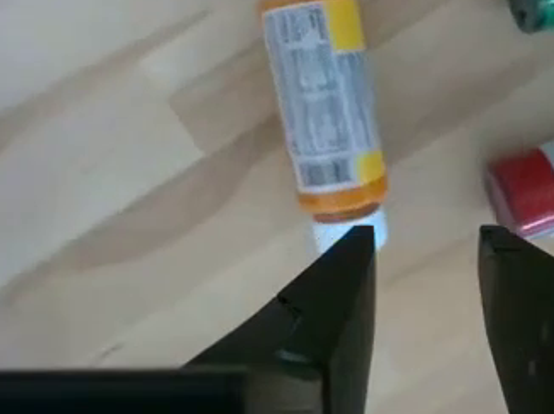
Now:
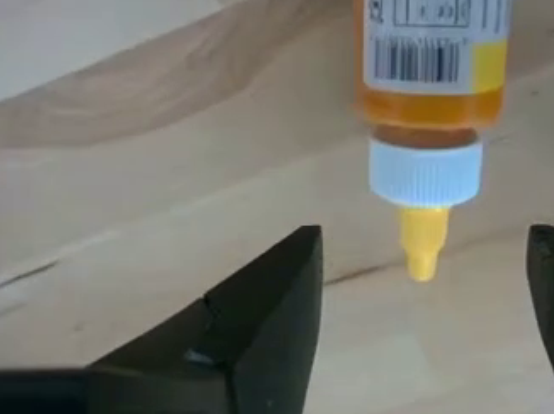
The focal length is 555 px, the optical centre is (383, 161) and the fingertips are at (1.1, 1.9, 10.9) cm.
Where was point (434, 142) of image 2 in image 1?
[350, 216]
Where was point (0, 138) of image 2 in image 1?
[75, 265]
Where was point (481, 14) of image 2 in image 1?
[355, 139]
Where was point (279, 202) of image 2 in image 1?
[266, 269]
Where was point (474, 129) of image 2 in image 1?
[376, 202]
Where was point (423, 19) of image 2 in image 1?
[323, 149]
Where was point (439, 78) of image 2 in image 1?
[339, 181]
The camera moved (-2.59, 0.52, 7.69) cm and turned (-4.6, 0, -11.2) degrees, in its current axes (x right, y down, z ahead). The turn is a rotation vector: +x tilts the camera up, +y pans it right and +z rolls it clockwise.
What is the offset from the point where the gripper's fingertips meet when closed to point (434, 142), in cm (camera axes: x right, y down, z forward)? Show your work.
Match in image 1: (350, 216)
Lens distortion: small
Without the rotation = (350, 216) rotated by (4.6, 0, 11.2) degrees = (344, 164)
Parallax in x = 344 - 434 = -90 px
Pixels from centre = 344 - 383 = -39 px
Depth = (focal length * move right - pixels from centre * move ahead) / parallax = (555 * (-2.59) - (-39) * 7.69) / (-90) = (-1437.45 - (-299.91)) / (-90) = -1137.54 / (-90) = 12.6 cm
Right of the camera = (x - centre x) * depth / focal length = (434 - 383) * 12.6 / 555 = 1.2 cm
Down from the camera = (y - centre y) * depth / focal length = (142 - 161) * 12.6 / 555 = -0.4 cm
From the fingertips = (right, down, depth) - fingertips = (1.2, -0.4, 12.6) - (1.1, 1.9, 10.9) = (0.1, -2.3, 1.7) cm
Between the fingers? no
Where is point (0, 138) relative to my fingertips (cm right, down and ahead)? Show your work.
Match in image 1: (75, 265)
Lens distortion: small
Without the rotation = (75, 265) rotated by (4.6, 0, 11.2) degrees = (67, 159)
Parallax in x = 67 - 0 = 67 px
Pixels from centre = 67 - 383 = -316 px
Depth = (focal length * move right - pixels from centre * move ahead) / parallax = (555 * (-2.59) - (-316) * 7.69) / 67 = (-1437.45 - (-2430.04)) / 67 = 992.59 / 67 = 14.8 cm
Right of the camera = (x - centre x) * depth / focal length = (0 - 383) * 14.8 / 555 = -10.2 cm
Down from the camera = (y - centre y) * depth / focal length = (138 - 161) * 14.8 / 555 = -0.6 cm
From the fingertips = (right, down, depth) - fingertips = (-10.2, -0.6, 14.8) - (1.1, 1.9, 10.9) = (-11.3, -2.5, 3.9) cm
Between the fingers? no
